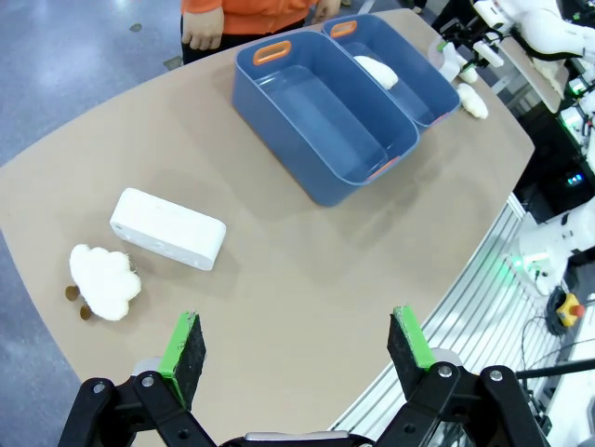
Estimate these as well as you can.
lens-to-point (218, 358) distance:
39.6 centimetres.
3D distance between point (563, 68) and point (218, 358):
303.2 centimetres.
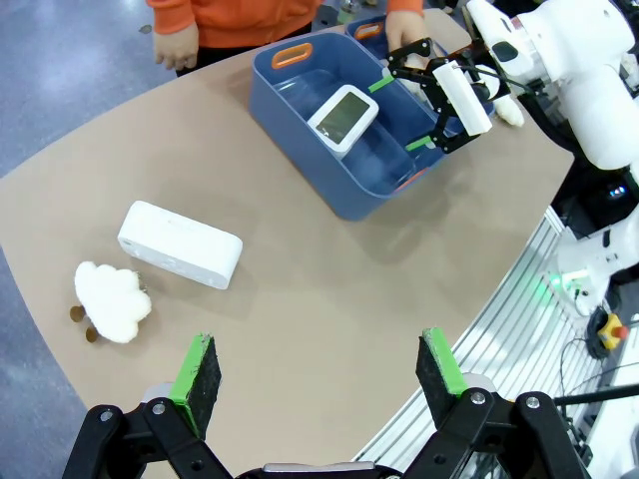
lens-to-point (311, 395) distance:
41.9 centimetres.
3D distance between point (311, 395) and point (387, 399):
10.7 centimetres.
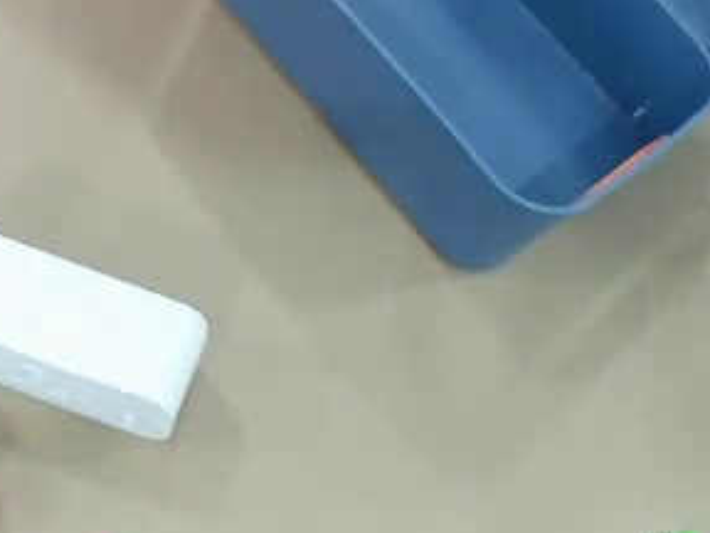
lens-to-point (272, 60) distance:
53.7 centimetres.
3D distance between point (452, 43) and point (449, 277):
16.8 centimetres.
